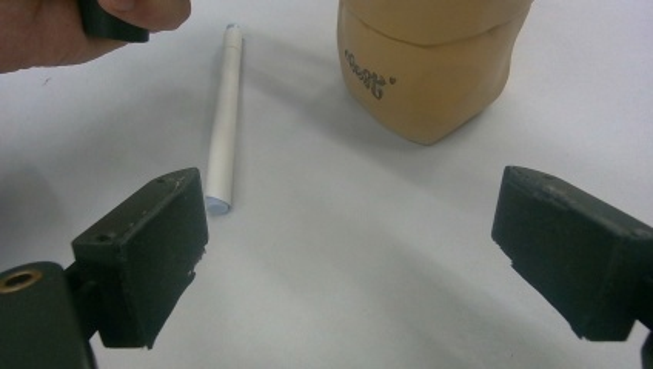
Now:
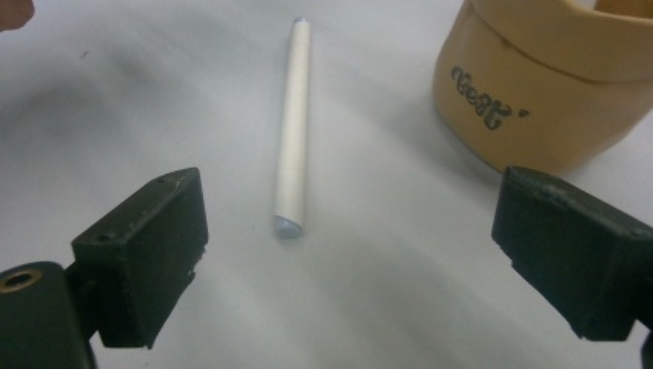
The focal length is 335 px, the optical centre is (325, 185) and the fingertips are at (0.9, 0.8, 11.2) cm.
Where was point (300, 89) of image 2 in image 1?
[231, 87]
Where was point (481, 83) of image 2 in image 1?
[360, 60]
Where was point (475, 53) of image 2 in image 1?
[351, 35]
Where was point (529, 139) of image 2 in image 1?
[405, 102]
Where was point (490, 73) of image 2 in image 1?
[362, 50]
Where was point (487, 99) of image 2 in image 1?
[367, 73]
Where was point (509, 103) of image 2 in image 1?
[381, 74]
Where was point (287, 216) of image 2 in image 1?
[215, 195]
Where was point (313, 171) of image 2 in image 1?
[242, 155]
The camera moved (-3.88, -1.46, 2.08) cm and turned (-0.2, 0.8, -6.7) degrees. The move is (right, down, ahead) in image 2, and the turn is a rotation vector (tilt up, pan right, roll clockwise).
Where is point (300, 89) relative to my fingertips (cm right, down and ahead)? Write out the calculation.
In image 1: (231, 87)
Lens distortion: small
Without the rotation = (231, 87) rotated by (0.2, -0.8, 6.7) degrees = (238, 75)
Parallax in x = 238 - 300 = -62 px
Pixels from centre = 238 - 325 = -87 px
Depth = (focal length * move right - pixels from centre * move ahead) / parallax = (335 * (-3.88) - (-87) * 2.08) / (-62) = (-1299.8 - (-180.96)) / (-62) = -1118.84 / (-62) = 18.0 cm
Right of the camera = (x - centre x) * depth / focal length = (300 - 325) * 18.0 / 335 = -1.3 cm
Down from the camera = (y - centre y) * depth / focal length = (89 - 185) * 18.0 / 335 = -5.2 cm
From the fingertips = (right, down, depth) - fingertips = (-1.3, -5.2, 18.0) - (0.9, 0.8, 11.2) = (-2.2, -6.0, 6.8) cm
Would the fingertips close on that exact spot? no
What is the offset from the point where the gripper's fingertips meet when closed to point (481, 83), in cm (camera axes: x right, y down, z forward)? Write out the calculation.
In image 1: (360, 60)
Lens distortion: small
Without the rotation = (360, 60) rotated by (0.2, -0.8, 6.7) degrees = (370, 64)
Parallax in x = 370 - 481 = -111 px
Pixels from centre = 370 - 325 = 45 px
Depth = (focal length * move right - pixels from centre * move ahead) / parallax = (335 * (-3.88) - 45 * 2.08) / (-111) = (-1299.8 - 93.6) / (-111) = -1393.4 / (-111) = 12.6 cm
Right of the camera = (x - centre x) * depth / focal length = (481 - 325) * 12.6 / 335 = 5.9 cm
Down from the camera = (y - centre y) * depth / focal length = (83 - 185) * 12.6 / 335 = -3.8 cm
From the fingertips = (right, down, depth) - fingertips = (5.9, -3.8, 12.6) - (0.9, 0.8, 11.2) = (5.0, -4.6, 1.4) cm
Would the fingertips close on that exact spot? no
